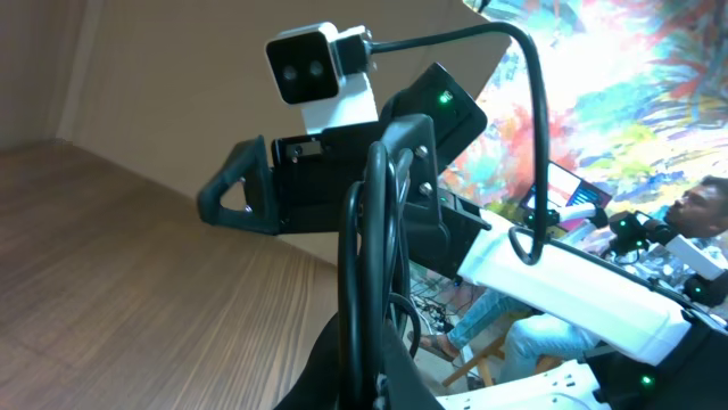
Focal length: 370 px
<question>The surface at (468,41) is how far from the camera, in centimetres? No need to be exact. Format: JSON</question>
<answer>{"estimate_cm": 77}</answer>
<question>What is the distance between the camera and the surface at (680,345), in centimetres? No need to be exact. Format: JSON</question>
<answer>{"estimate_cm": 29}</answer>
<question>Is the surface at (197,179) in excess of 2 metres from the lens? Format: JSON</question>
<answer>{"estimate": false}</answer>
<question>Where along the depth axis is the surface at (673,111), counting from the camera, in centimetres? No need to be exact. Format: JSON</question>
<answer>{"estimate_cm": 238}</answer>
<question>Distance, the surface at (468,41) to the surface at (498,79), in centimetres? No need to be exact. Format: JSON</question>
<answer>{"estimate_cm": 174}</answer>
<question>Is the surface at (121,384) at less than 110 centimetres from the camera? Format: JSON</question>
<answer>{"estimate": true}</answer>
